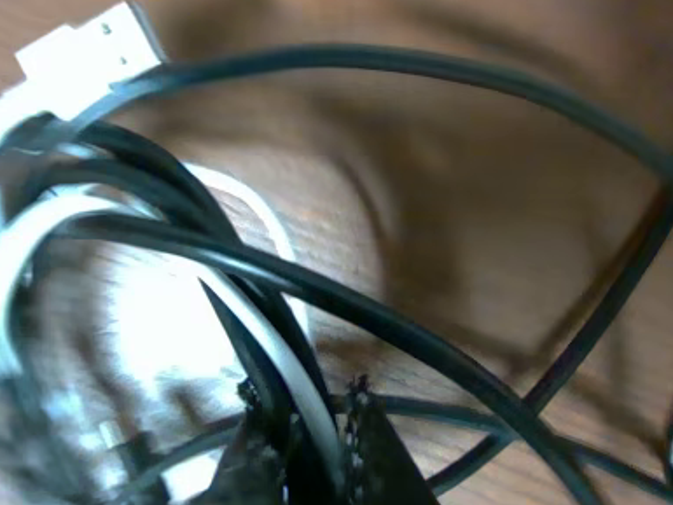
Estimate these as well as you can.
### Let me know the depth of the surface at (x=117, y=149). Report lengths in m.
0.108

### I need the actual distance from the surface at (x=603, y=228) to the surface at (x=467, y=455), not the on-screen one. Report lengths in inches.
2.6

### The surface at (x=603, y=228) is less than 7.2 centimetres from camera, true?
No.

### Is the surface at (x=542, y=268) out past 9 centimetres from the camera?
Yes.

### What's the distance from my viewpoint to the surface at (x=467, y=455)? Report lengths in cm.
15.0

